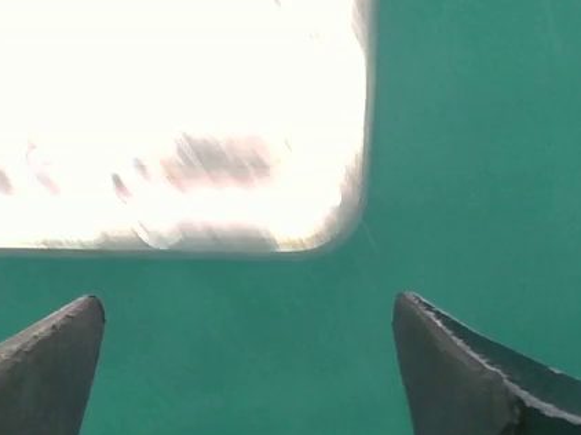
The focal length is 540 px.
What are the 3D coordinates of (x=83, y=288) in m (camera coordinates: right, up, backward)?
(-0.104, -0.035, -0.266)

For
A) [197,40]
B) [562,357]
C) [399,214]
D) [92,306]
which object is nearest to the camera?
[92,306]

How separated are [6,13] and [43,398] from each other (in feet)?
0.672

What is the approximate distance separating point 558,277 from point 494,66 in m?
0.115

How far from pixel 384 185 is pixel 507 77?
80 mm

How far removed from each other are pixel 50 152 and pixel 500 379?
0.756 feet

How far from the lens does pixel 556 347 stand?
0.954 feet

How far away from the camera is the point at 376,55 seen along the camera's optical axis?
259 mm

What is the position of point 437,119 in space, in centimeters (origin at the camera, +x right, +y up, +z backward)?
(7.2, 4.9, -26.6)

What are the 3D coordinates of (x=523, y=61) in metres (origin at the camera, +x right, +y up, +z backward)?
(0.115, 0.077, -0.264)

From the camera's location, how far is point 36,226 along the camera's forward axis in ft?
0.849

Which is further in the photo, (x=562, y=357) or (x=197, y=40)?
(x=562, y=357)

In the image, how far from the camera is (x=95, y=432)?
0.279m

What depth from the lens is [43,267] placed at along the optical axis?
0.262 meters

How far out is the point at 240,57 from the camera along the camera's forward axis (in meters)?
0.253

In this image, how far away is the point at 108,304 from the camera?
26.8 cm

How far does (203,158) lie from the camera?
0.852ft

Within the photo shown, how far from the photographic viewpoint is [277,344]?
10.95 inches

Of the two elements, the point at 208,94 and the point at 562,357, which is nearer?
the point at 208,94

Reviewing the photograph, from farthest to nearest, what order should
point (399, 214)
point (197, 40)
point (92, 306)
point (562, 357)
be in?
1. point (562, 357)
2. point (399, 214)
3. point (197, 40)
4. point (92, 306)

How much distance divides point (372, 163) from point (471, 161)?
50 mm

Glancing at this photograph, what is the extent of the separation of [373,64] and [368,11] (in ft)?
0.080
